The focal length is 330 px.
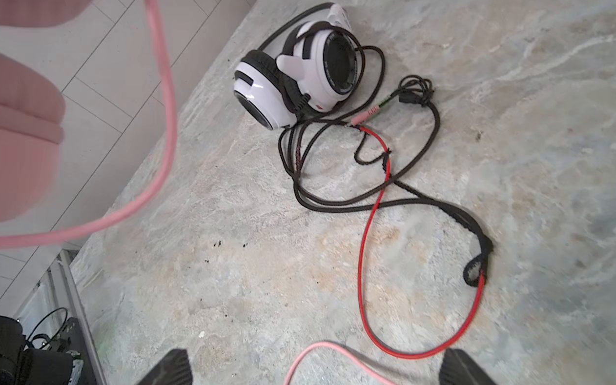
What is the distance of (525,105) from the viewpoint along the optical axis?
0.287 m

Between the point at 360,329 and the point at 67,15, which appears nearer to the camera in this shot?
the point at 67,15

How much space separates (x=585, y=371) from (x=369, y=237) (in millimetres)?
170

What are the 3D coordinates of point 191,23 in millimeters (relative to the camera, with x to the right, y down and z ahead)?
(-258, -350, 720)

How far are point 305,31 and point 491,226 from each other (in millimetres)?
262

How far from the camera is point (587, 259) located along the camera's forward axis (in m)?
0.218

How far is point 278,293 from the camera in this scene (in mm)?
346

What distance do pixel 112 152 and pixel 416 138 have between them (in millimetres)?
636

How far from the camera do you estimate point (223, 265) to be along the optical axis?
0.411 m

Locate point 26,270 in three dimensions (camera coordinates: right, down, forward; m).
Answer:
(-0.558, 0.141, 0.666)

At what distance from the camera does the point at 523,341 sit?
0.718 ft

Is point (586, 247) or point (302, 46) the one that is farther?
point (302, 46)

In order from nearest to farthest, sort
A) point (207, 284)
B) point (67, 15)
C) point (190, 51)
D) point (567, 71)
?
point (67, 15), point (567, 71), point (207, 284), point (190, 51)

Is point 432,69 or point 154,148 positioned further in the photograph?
point 154,148

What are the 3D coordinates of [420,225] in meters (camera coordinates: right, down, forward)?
(0.100, 0.028, 0.292)

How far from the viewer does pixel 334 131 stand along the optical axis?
1.339 feet

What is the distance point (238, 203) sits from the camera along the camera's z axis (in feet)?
1.469

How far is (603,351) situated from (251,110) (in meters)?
0.390

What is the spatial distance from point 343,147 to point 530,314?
23.5 cm

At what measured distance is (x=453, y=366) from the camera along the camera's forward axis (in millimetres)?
85

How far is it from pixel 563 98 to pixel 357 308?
24.2 centimetres

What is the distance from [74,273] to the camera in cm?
62.2

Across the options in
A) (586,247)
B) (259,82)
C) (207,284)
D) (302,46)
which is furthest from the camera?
(207,284)
